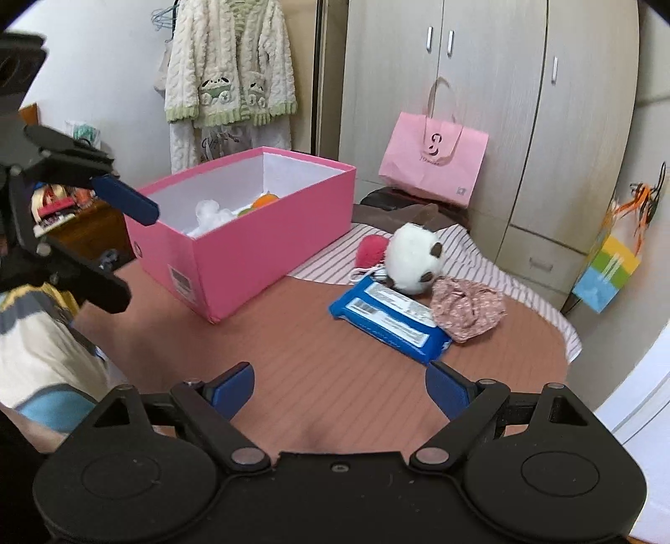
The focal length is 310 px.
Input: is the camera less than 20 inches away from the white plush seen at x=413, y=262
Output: yes
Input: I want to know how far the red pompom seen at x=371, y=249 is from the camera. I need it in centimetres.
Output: About 40.0 centimetres.
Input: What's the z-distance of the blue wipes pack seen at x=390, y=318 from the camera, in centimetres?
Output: 32.7 centimetres or so.
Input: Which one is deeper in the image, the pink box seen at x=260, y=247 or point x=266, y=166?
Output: Point x=266, y=166 sits farther back.
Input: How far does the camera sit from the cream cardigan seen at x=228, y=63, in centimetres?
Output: Maybe 85.7 centimetres.
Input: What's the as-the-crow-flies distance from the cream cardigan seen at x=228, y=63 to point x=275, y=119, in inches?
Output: Somewhere around 14.5 inches.
